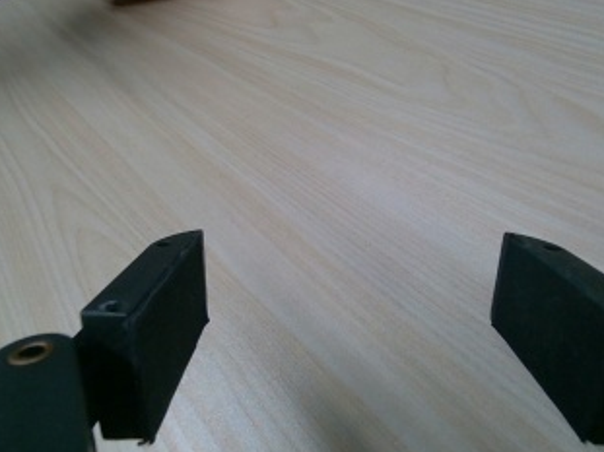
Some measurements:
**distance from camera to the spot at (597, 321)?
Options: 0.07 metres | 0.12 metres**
0.07 metres

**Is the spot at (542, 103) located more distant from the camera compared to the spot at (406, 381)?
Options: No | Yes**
Yes

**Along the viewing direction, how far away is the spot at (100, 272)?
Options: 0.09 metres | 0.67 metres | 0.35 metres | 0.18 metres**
0.18 metres

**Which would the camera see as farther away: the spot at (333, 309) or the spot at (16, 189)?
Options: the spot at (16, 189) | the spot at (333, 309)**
the spot at (16, 189)

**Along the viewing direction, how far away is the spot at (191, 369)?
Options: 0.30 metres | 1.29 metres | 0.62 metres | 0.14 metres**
0.14 metres

